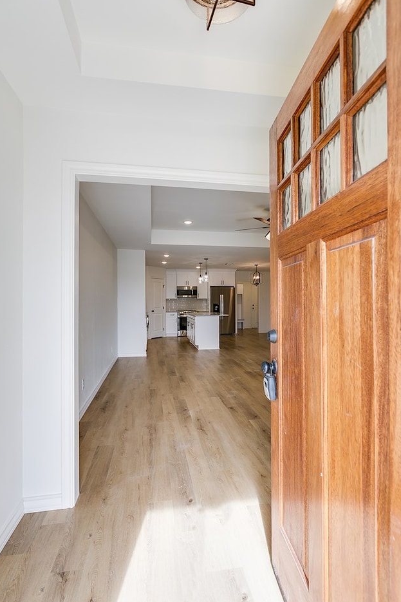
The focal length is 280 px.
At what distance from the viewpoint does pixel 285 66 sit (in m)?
1.63

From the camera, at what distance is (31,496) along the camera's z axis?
1702 millimetres

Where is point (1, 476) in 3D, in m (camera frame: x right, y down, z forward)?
(-1.05, 0.93, 1.46)

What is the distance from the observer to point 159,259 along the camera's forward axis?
7.75m

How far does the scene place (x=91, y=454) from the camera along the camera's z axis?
2335 mm

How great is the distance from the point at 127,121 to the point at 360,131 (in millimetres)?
1599

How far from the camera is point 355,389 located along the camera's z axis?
2.37 feet

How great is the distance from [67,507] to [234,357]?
4869mm

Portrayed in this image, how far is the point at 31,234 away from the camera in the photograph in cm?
171

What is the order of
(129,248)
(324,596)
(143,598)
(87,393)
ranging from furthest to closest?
1. (129,248)
2. (87,393)
3. (143,598)
4. (324,596)

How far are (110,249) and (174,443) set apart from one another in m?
3.79

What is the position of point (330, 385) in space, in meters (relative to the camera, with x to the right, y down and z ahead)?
(0.39, 0.25, 0.84)

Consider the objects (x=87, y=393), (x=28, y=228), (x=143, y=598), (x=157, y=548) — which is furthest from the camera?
(x=87, y=393)

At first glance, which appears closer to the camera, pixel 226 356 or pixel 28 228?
pixel 28 228

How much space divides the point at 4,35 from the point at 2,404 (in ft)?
5.81

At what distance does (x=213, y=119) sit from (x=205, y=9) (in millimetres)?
596

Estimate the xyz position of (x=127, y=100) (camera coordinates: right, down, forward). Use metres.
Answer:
(-0.43, -1.19, 1.65)

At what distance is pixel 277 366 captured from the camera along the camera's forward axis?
1252 millimetres

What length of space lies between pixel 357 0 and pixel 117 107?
144 centimetres

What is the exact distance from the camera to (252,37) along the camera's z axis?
4.76 feet

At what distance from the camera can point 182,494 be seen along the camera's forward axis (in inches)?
73.3

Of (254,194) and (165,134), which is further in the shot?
(254,194)

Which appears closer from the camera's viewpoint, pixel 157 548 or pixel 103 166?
pixel 157 548
